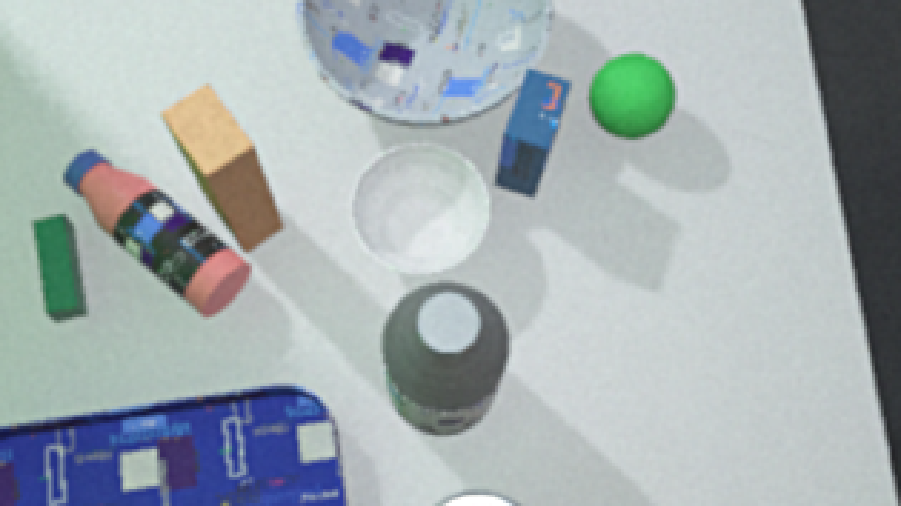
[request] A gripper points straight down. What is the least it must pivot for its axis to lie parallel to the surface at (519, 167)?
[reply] 0 degrees
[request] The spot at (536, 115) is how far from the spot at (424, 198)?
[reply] 0.103 m
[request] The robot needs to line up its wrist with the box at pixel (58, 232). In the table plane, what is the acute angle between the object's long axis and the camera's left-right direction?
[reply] 75 degrees
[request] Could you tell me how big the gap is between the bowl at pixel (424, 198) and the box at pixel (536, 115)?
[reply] 0.015 m
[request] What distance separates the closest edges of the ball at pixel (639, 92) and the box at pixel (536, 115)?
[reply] 0.022 m
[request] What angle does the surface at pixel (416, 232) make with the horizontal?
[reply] 0 degrees
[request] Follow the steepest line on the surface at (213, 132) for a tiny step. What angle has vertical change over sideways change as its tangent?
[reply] 0 degrees
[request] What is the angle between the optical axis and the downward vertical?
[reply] 18 degrees
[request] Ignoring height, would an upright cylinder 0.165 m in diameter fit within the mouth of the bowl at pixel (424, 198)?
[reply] No
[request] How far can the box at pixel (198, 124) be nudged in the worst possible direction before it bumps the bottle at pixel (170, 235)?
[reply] 0.006 m
